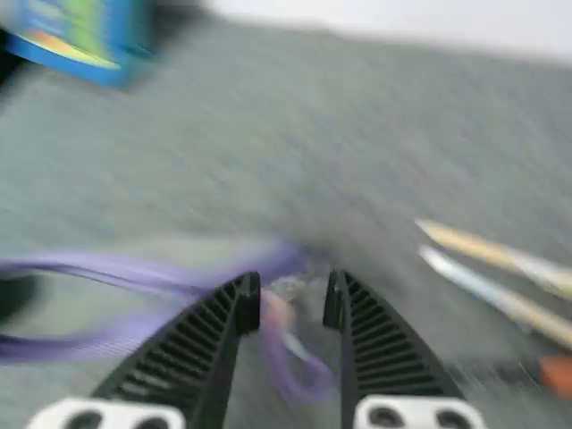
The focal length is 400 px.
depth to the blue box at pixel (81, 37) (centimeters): 52.2
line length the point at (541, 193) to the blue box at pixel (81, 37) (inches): 21.9
